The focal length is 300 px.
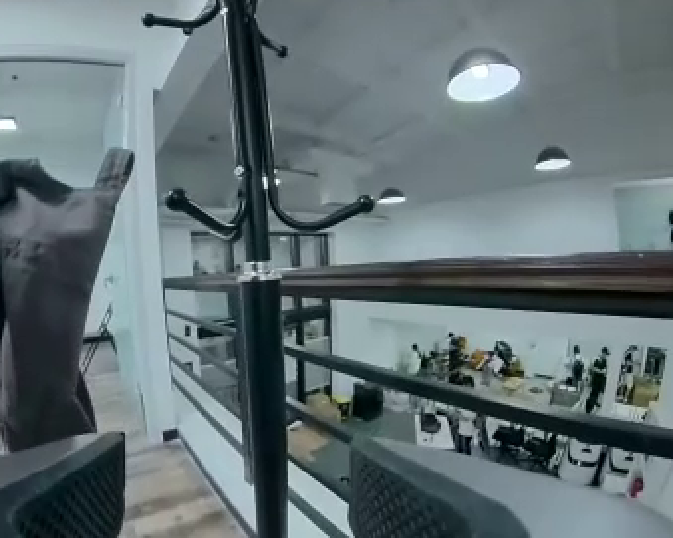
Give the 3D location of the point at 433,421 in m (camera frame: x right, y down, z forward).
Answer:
(1.808, 2.570, 5.067)

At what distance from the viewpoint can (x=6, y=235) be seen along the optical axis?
0.321 feet

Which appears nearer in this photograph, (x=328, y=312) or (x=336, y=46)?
(x=336, y=46)

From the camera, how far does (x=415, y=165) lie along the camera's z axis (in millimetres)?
5903

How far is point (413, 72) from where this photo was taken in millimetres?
3480

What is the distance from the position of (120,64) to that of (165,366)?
71.32 inches

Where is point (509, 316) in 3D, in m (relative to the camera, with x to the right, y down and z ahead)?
(3.249, 0.821, 5.641)

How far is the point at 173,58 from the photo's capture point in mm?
1240

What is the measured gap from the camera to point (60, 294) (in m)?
0.108

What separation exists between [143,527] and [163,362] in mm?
849

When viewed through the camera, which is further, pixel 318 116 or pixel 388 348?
pixel 388 348

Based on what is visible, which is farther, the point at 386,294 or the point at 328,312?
the point at 328,312

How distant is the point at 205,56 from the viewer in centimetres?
127.4

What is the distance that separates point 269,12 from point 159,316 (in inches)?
108.19

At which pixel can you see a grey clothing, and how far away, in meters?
[38,306], 0.099 meters

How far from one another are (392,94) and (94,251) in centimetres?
455.2

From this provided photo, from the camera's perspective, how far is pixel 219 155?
453.8 cm

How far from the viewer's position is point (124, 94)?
4.196 feet
